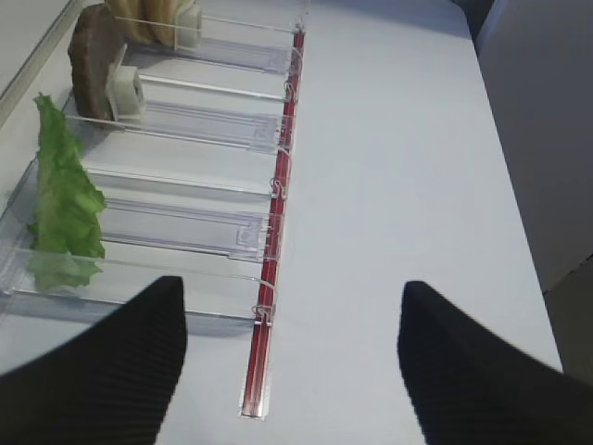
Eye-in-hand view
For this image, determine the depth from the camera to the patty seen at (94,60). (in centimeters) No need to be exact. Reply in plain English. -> 31 cm, roughly.
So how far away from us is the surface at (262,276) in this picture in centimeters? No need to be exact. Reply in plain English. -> Roughly 32 cm from the viewpoint.
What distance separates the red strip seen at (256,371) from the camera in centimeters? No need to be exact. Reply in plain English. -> 28 cm, roughly.
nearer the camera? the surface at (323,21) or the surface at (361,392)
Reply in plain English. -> The surface at (361,392) sits closer.
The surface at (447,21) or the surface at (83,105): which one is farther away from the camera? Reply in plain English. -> It's the surface at (447,21).
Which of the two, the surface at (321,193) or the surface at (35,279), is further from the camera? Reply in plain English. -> The more distant is the surface at (321,193).
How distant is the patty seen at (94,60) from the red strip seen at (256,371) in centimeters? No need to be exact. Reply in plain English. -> 23 cm
